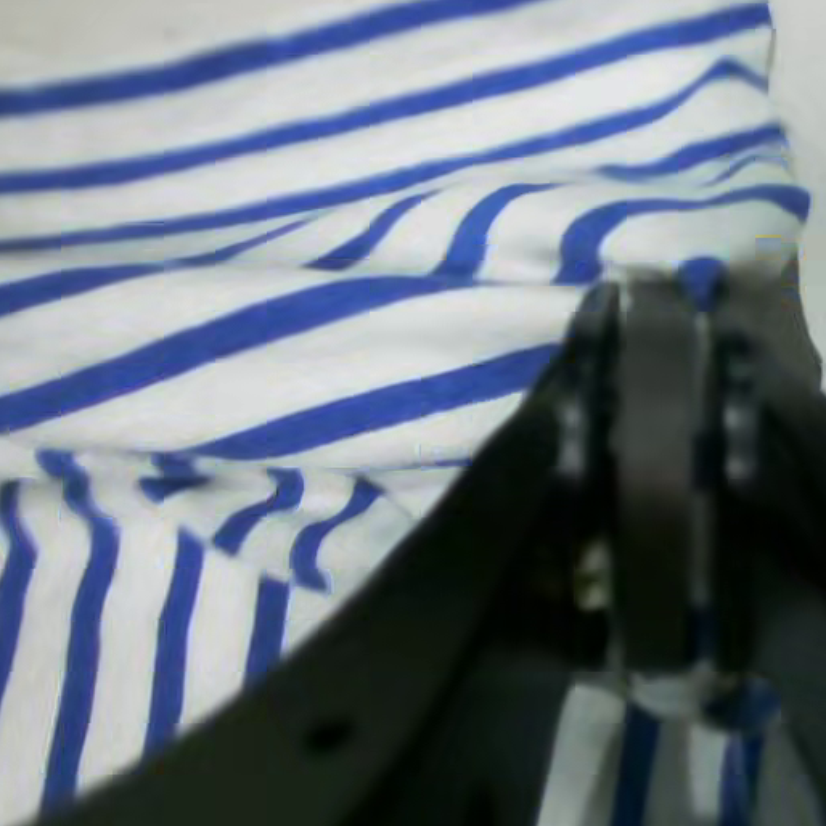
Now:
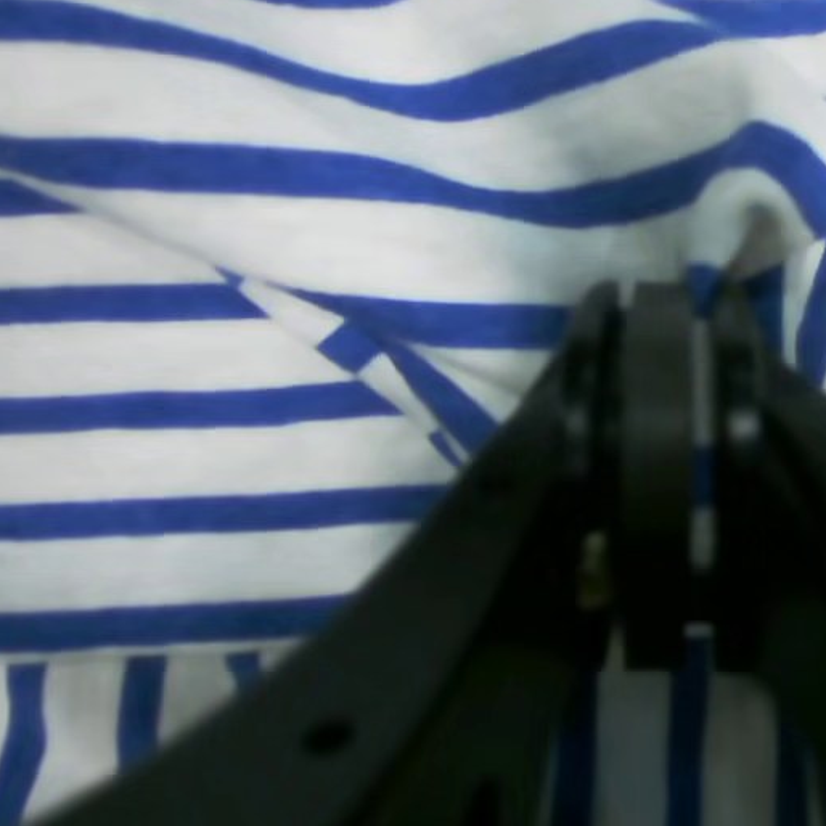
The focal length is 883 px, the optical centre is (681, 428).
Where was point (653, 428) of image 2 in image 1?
moved
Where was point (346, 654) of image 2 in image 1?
on the gripper
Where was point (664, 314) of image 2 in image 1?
on the gripper
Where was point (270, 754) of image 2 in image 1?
on the gripper
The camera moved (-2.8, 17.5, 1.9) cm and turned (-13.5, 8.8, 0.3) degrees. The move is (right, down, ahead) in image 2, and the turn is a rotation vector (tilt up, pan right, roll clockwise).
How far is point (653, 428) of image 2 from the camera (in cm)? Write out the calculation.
Match in image 1: it moved, so can't triangulate
Depth by eye ≈ 9.2 cm
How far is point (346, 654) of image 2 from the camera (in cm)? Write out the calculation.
Match in image 1: it moves with the camera, so can't triangulate
Depth by eye ≈ 6.5 cm
